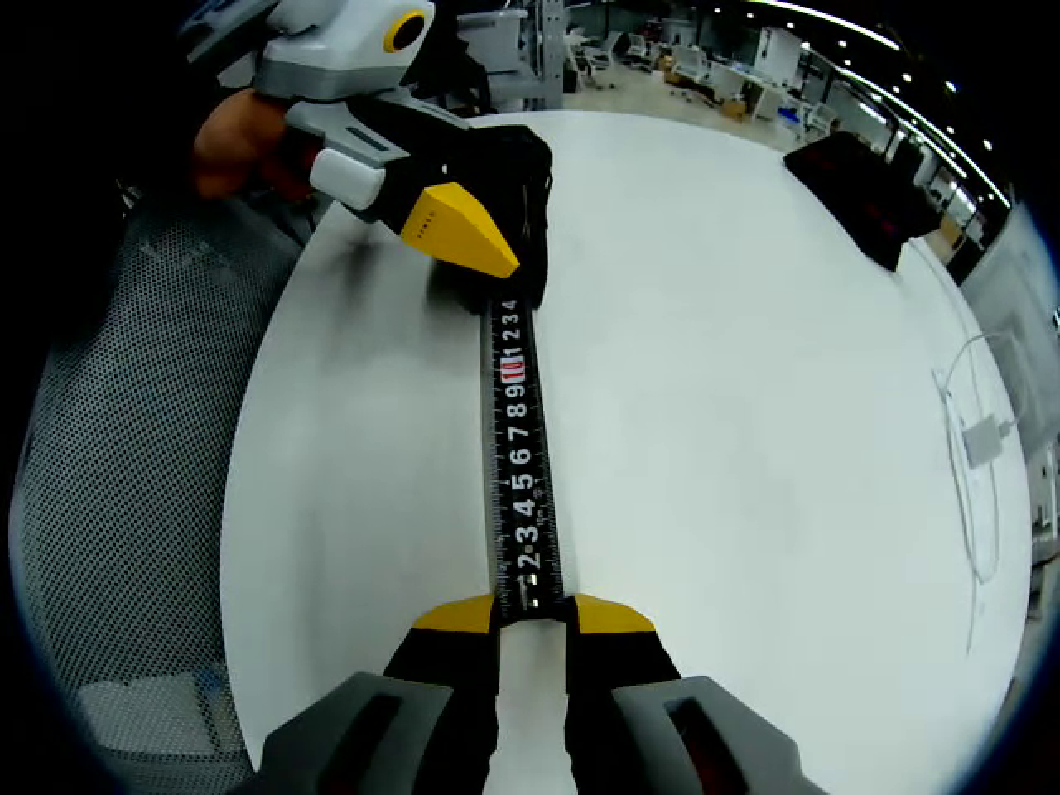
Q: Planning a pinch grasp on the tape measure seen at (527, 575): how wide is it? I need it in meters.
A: 0.022 m.
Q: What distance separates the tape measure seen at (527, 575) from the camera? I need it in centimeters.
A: 10.6 cm.
